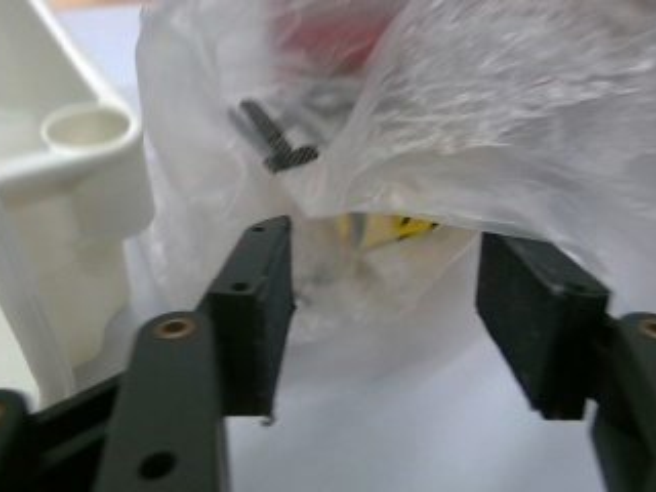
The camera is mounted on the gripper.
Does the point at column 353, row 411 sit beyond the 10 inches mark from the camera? no
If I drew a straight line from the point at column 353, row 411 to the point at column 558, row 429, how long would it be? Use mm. ~67 millimeters
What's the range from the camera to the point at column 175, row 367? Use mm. ~62 millimeters
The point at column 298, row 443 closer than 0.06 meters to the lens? no
